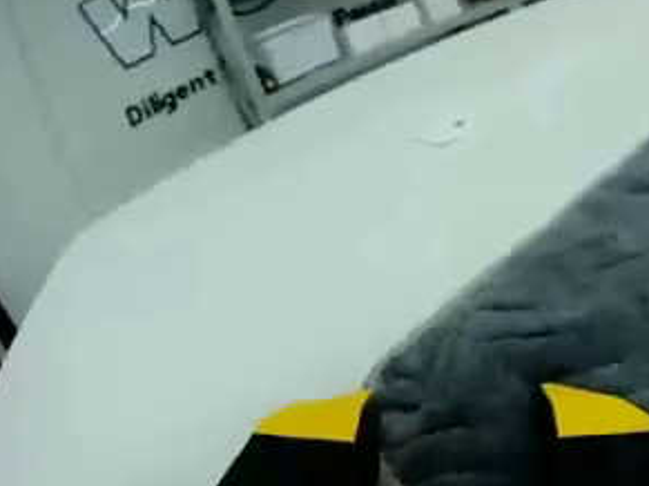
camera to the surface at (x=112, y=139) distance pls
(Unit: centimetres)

Around 226.8 cm

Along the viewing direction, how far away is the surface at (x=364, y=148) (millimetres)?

Around 443 mm

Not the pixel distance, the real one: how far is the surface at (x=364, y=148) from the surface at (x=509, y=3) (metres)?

Around 2.290 m

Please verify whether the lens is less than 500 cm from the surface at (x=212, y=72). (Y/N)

Y

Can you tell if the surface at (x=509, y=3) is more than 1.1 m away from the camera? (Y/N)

Y

